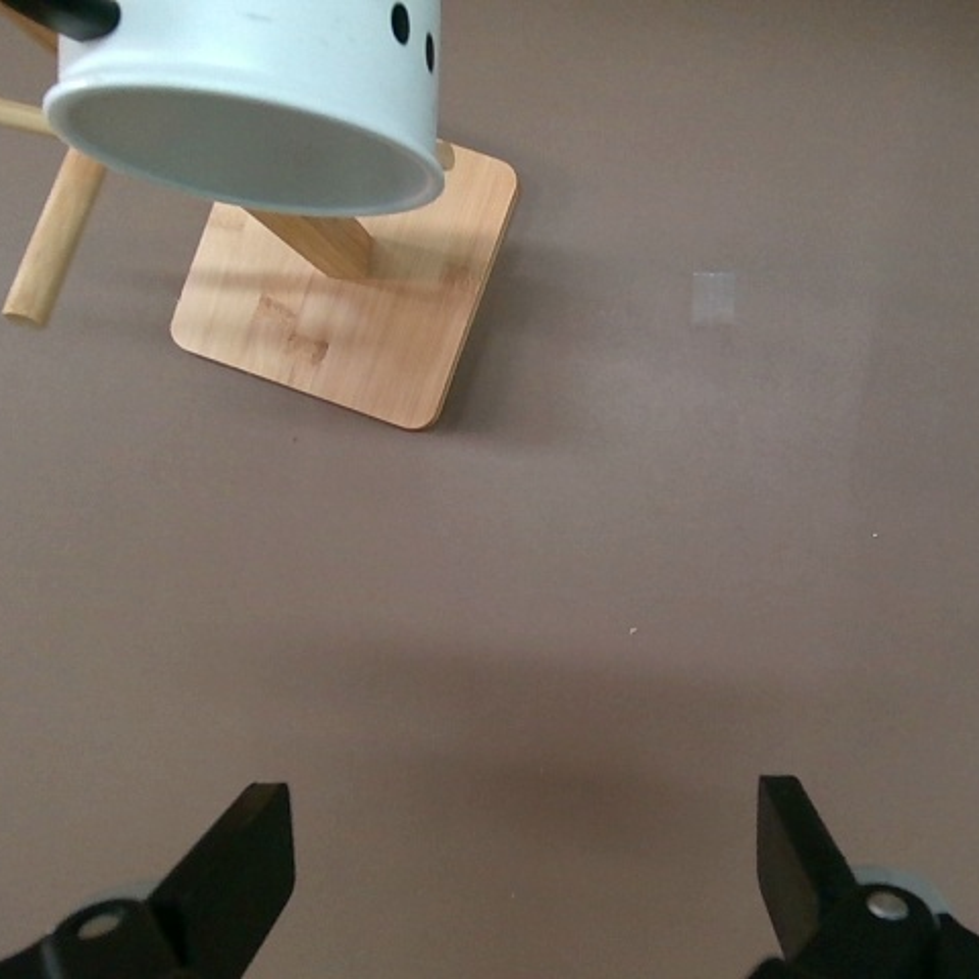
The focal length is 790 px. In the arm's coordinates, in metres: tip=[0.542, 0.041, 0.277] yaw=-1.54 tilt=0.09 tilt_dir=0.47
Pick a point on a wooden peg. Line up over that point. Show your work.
Wooden peg: at (64, 219)
Where the gripper would land: (582, 605)
Gap right in the picture ≈ -0.132 m
Gap up in the picture ≈ 0.141 m
Picture right, in the arm's axes = (cos(yaw), sin(yaw)) = (cos(-1.54), sin(-1.54)) = (0.031, -1.000)
Picture up, in the arm's axes = (-sin(yaw), cos(yaw)) = (1.000, 0.031)
Move = gap right × picture right + gap up × picture up = -0.132 × (0.031, -1.000) + 0.141 × (1.000, 0.031) = (0.137, 0.136) m
Goal = tip + move = (0.542, 0.041) + (0.137, 0.136) = (0.679, 0.177) m
Distance to move = √(0.137² + 0.136²) = 0.193 m
Lined up already (within 0.02 m)? 0.193 ≥ 0.02, so no
